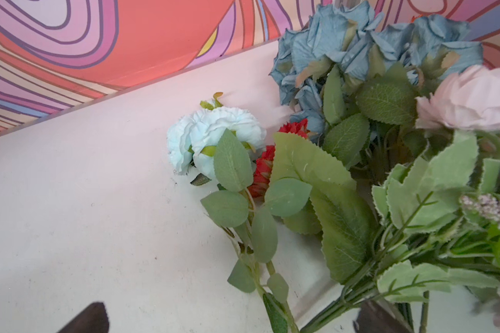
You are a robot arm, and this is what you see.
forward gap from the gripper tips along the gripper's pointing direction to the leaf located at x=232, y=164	14.5cm
